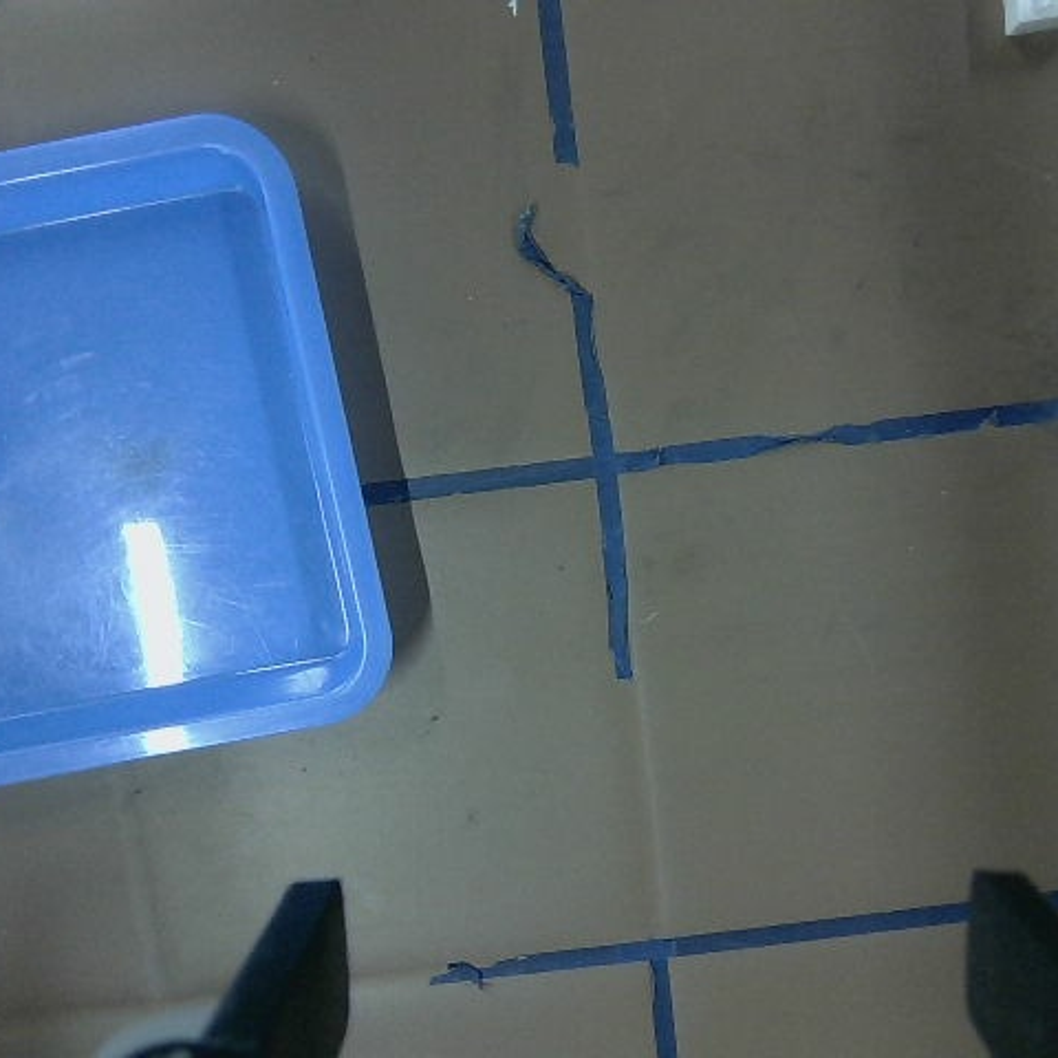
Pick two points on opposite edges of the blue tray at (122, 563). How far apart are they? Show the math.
True size: about 26.3 cm
Edges: (22, 150), (134, 757)
Apparent size = sqrt((134 - 22)^2 + (757 - 150)^2) = 617 px
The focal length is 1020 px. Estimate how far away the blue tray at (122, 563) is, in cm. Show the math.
Distance = focal length * true size / apparent size = 1020 * 26.3 / 617 = 43.5 cm
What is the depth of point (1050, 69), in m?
0.447
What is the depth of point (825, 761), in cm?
48.8
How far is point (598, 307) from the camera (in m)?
0.458
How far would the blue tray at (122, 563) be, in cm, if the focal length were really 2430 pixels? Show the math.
Distance = focal length * true size / apparent size = 2430 * 26.3 / 617 = 103.6 cm
